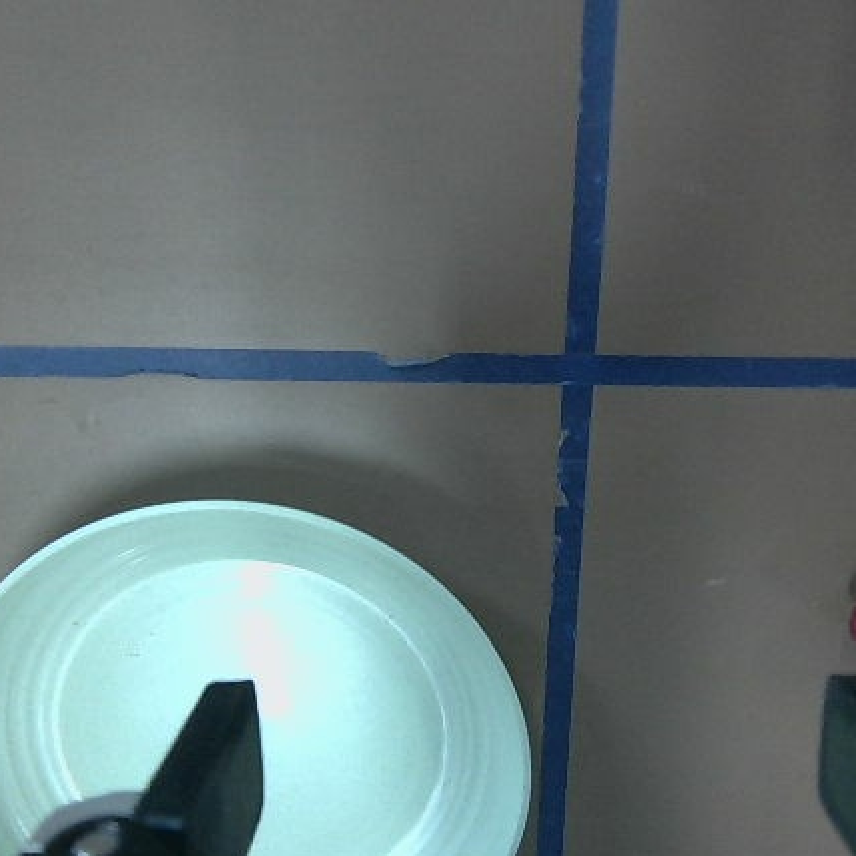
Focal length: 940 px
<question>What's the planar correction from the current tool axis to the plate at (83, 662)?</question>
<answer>The in-plane displacement from the gripper axis to the plate at (83, 662) amounts to 14.6 centimetres to the left and 5.6 centimetres down.</answer>
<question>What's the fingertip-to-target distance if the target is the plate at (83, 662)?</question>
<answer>The Euclidean distance from the gripper fingertips to the plate at (83, 662) is 21.4 centimetres.</answer>
